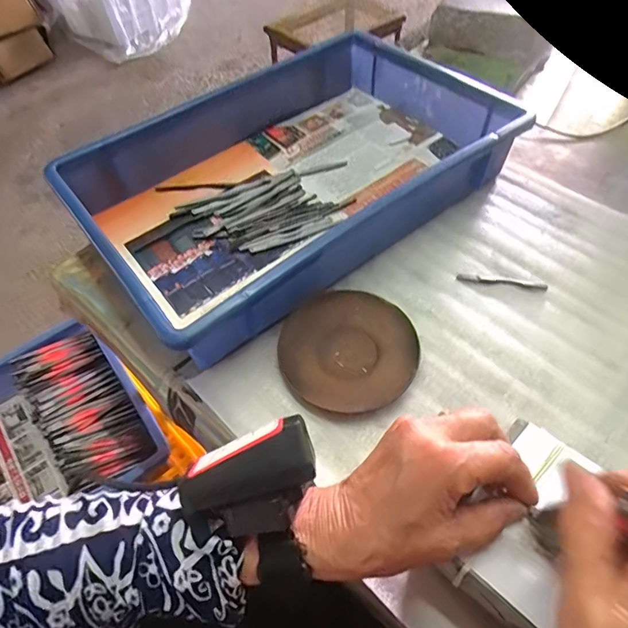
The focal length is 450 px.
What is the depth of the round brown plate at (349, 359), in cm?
38.6
